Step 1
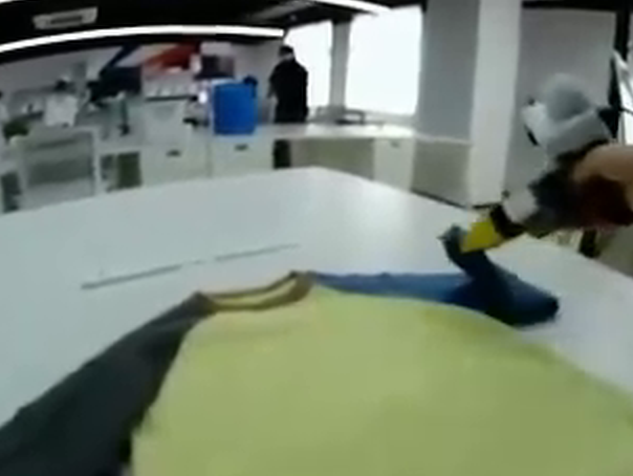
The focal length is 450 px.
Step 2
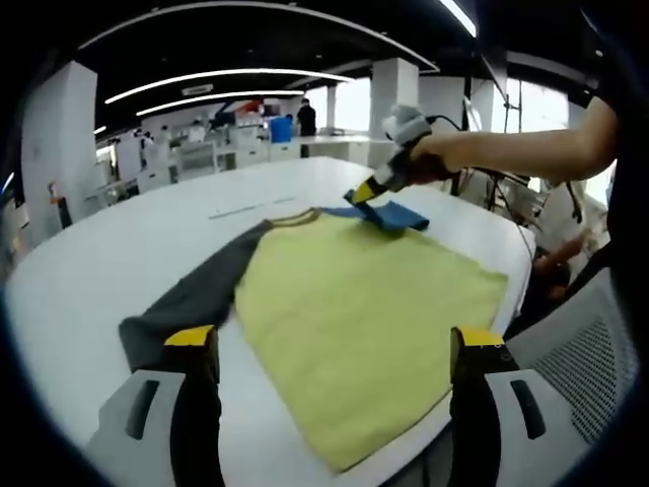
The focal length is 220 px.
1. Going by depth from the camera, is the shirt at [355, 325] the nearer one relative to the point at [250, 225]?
yes
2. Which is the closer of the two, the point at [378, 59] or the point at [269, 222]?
the point at [269, 222]
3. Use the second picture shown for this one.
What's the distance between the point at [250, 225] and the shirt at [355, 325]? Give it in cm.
about 32.0 centimeters
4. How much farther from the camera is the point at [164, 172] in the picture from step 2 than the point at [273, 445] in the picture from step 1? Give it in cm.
139.0 centimeters
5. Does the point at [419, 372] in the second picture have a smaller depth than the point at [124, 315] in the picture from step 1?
yes
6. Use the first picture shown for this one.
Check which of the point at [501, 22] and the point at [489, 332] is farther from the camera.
the point at [501, 22]
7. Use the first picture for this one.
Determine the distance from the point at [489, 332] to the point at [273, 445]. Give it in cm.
about 24.5 centimeters
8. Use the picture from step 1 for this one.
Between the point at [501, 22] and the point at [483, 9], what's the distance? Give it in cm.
about 32.9 centimeters
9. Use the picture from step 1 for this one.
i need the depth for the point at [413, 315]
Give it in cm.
about 42.7 centimeters
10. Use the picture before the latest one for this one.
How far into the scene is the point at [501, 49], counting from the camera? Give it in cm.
about 411.1 centimeters
